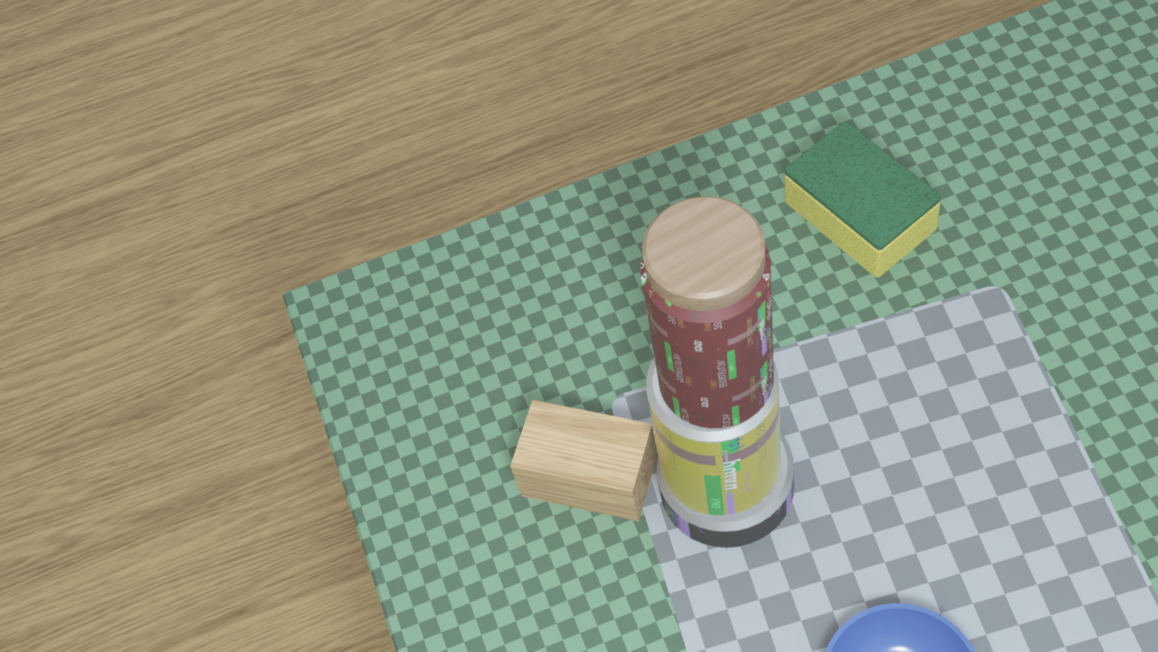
- farther from viewpoint the block located at <585, 460> vs the jar located at <709, 311>: the block
- farther from camera (the surface at <179, 222> vs the surface at <800, 573>): the surface at <179, 222>
- the surface at <663, 282> range from camera: 719 mm
- the surface at <638, 589> depth from viewpoint: 943 mm
